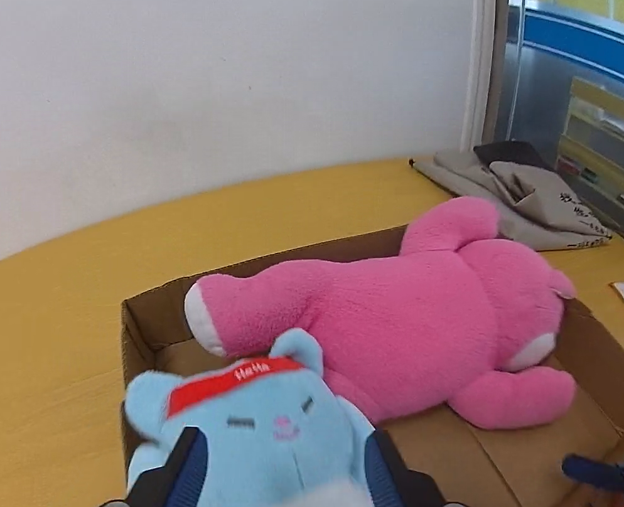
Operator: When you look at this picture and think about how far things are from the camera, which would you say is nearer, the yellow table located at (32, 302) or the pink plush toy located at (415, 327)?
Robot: pink plush toy
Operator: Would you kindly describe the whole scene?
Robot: An open cardboard box sits on a yellow tabletop, with a pink plush lying on its front in it and a light blue plush with a red headband near the gripper's fingers. A grey cloth item with dark writing lies on the table behind the box. There is a plain white wall in the background, with a glass-like panel at the right.
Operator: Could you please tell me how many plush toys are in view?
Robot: Two plush toys.
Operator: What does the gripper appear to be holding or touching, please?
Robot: It seems to be at the light blue plush.
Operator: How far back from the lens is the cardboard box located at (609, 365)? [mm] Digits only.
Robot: 304
